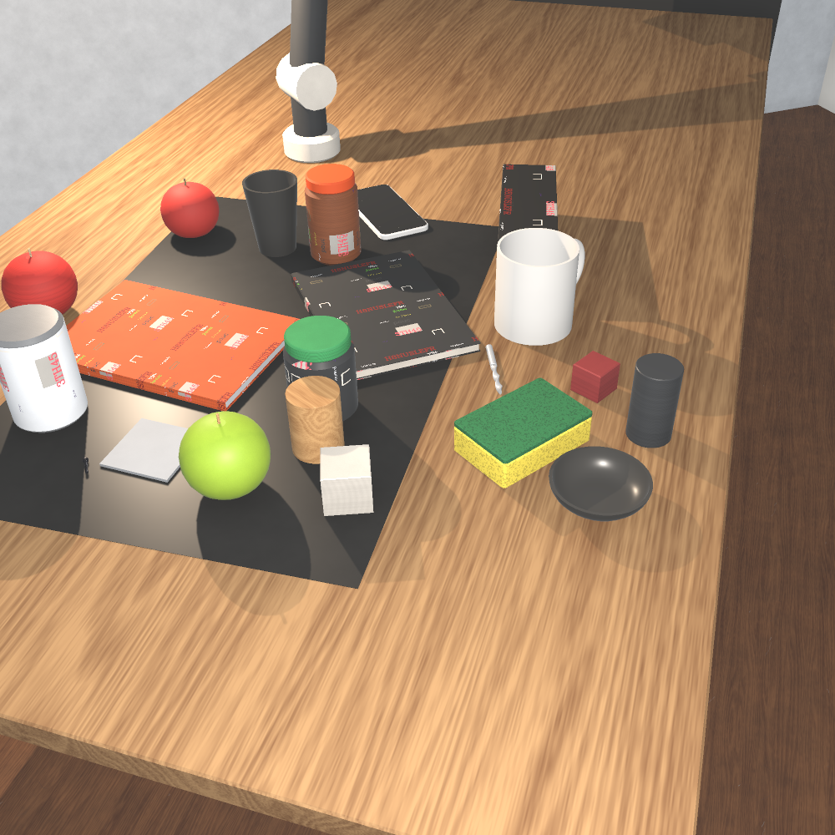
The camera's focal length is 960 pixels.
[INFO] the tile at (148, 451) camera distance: 36.9 inches.
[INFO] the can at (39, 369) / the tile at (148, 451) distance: 5.0 inches.
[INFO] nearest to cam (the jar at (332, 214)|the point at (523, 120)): The jar at (332, 214).
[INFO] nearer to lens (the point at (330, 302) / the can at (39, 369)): The can at (39, 369).
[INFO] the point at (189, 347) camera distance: 41.8 inches.
